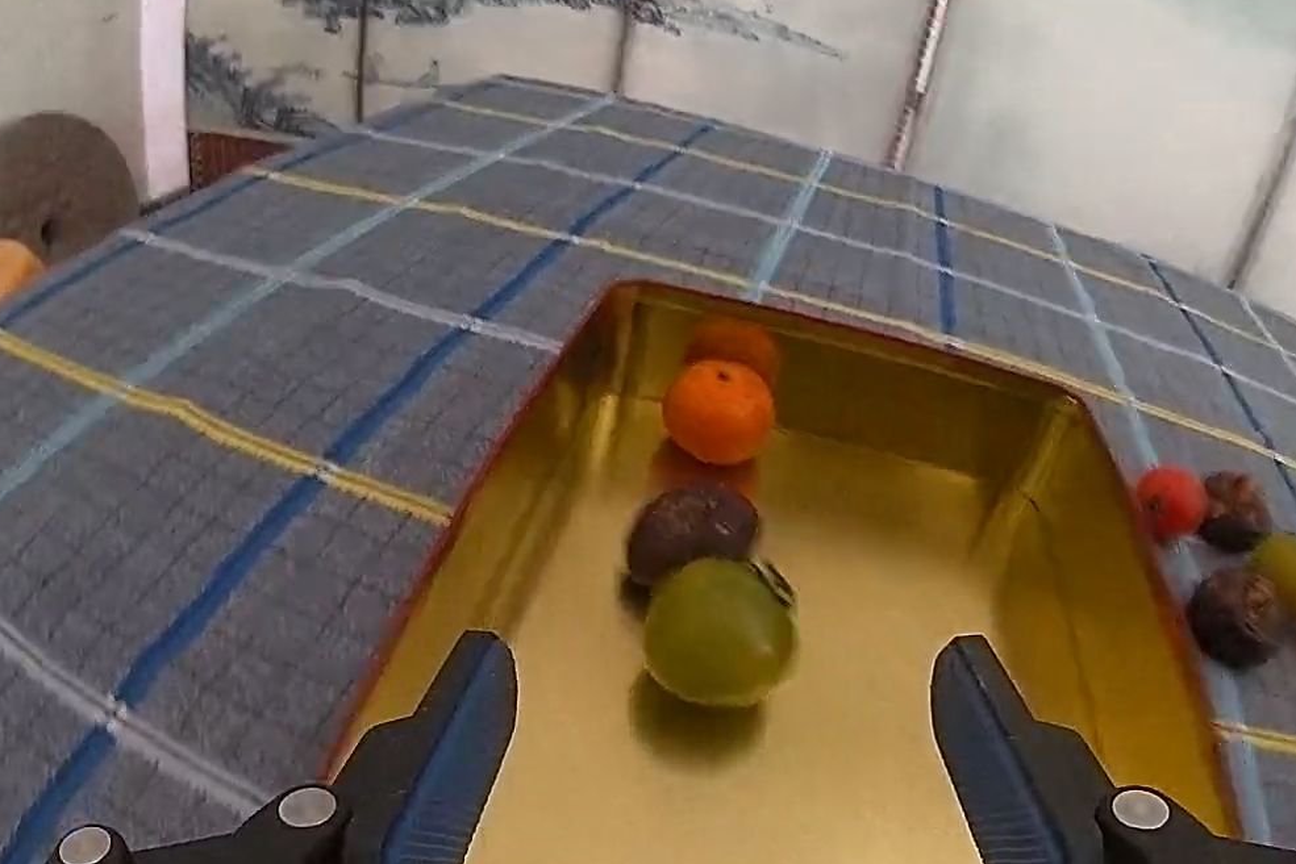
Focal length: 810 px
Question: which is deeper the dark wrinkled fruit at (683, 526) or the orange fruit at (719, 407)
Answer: Looks like the orange fruit.

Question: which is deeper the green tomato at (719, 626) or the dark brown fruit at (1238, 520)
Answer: Looks like the dark brown fruit.

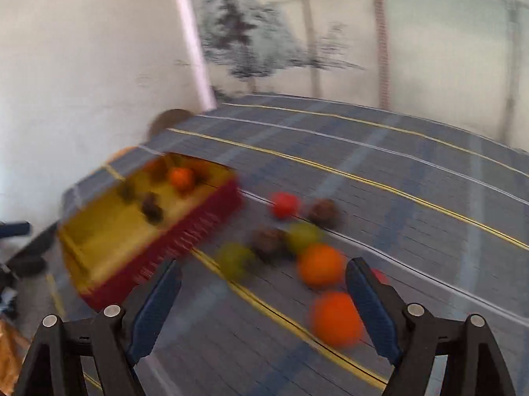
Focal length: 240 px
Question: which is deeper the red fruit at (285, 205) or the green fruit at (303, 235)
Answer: Looks like the red fruit.

